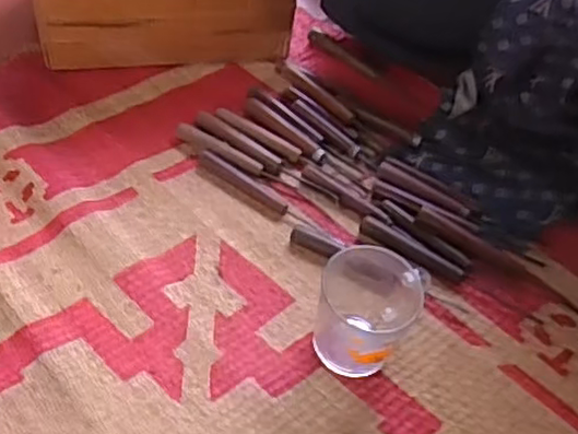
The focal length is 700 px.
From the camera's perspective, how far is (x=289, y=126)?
0.840 metres

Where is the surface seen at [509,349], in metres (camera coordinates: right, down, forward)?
(0.210, 0.128, 0.706)

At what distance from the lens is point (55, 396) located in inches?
24.17

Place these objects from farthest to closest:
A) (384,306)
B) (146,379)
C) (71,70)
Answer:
1. (71,70)
2. (384,306)
3. (146,379)

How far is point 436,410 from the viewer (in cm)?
66.2

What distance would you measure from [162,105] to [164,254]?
220 millimetres

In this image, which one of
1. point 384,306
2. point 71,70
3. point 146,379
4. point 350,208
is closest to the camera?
point 146,379

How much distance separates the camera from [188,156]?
80.6 cm

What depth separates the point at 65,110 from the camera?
832 mm

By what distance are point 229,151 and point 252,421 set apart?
1.055 feet

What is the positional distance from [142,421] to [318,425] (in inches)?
6.22

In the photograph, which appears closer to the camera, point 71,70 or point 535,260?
point 535,260

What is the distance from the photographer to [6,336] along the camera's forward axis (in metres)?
0.644

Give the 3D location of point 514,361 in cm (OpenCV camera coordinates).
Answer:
(21.1, 13.8, 69.7)

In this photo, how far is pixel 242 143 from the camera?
0.820 meters

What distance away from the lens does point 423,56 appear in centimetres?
87.7

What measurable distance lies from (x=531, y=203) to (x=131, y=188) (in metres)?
0.437

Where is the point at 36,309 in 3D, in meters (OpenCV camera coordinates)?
(-0.248, 0.091, 0.662)

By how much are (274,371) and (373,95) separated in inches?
16.39

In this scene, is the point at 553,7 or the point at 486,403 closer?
the point at 486,403

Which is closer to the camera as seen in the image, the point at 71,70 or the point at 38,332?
the point at 38,332

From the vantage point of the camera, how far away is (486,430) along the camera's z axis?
25.67 inches

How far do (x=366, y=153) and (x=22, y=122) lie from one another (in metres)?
0.409
